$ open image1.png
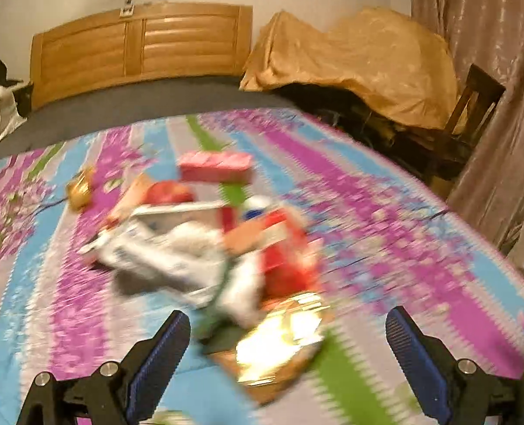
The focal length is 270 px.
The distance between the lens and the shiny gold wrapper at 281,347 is 0.185 m.
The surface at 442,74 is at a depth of 1.233 m.
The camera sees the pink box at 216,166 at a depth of 0.462 m.
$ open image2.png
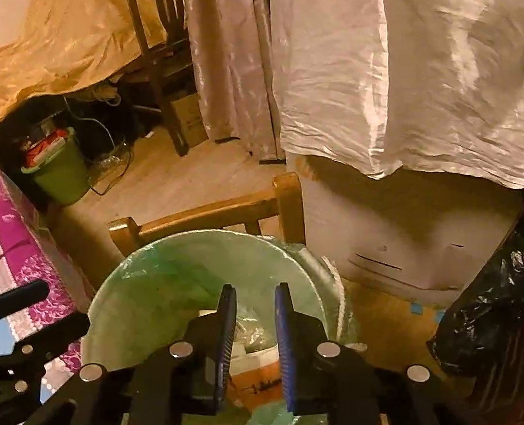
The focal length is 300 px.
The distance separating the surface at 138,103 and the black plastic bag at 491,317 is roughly 1.619 m.
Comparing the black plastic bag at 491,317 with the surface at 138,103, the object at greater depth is the surface at 138,103.
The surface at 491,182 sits 0.394 m from the camera.
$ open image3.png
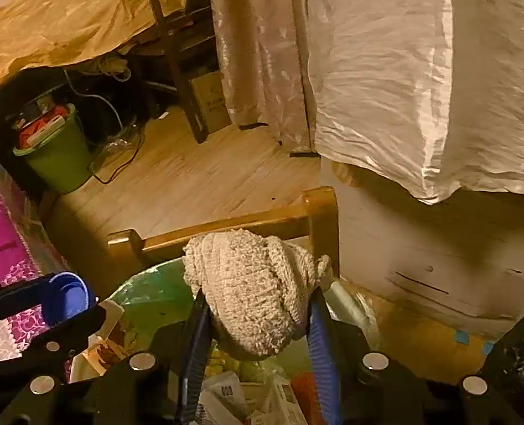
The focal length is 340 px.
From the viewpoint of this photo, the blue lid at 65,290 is 0.189 m away.
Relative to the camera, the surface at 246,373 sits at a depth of 0.356 m.
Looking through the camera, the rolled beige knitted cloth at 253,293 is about 0.110 m away.
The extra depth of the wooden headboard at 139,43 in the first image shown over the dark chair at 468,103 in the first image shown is 0.275 m.
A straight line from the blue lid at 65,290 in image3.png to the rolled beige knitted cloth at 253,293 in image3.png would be 0.149 m long.
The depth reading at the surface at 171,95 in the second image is 1.250 m.
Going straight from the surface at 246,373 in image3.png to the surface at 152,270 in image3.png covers 0.161 m.
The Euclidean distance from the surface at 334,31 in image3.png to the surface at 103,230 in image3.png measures 1.089 m.
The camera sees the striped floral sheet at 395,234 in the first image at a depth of 0.370 m.
